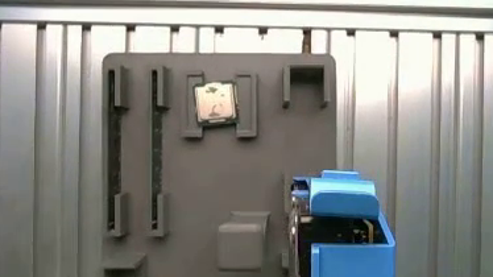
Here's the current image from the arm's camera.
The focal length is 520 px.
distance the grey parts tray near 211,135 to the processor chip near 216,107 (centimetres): 2.7
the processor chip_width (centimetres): 3.5
